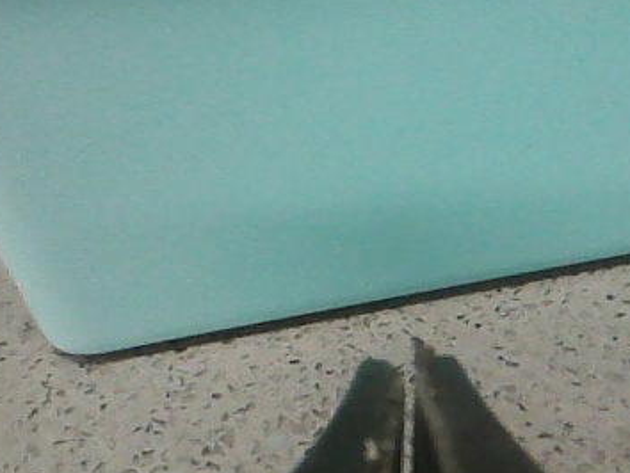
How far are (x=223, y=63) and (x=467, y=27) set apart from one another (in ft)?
0.140

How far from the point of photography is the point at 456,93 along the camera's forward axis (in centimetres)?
15.9

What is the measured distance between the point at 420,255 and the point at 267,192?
0.038 metres

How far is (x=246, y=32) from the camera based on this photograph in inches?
5.79

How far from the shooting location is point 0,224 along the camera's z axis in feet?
0.550

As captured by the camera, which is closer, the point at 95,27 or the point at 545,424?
the point at 95,27

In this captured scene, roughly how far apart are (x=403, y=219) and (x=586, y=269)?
2.05 inches

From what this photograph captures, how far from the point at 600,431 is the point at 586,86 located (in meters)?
0.066

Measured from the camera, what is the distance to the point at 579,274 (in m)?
0.199

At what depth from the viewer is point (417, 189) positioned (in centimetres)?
17.3

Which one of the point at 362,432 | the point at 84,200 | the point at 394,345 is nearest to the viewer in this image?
the point at 362,432

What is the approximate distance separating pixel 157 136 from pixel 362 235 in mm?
47

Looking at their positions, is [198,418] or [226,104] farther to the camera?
[198,418]

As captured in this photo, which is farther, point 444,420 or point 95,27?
point 95,27

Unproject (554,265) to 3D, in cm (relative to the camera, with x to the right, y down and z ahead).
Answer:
(5.4, 0.7, 19.4)

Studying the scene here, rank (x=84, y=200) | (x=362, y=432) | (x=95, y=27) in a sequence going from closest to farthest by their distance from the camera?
(x=362, y=432) → (x=95, y=27) → (x=84, y=200)

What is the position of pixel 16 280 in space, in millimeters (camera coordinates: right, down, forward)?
(-58, 8, 180)

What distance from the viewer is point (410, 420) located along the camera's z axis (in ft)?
0.453

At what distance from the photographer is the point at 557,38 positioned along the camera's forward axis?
0.155 metres

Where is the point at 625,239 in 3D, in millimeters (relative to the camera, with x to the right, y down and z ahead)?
(69, 1, 190)

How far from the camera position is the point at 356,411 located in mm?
96

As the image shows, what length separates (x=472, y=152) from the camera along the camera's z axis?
0.553 ft
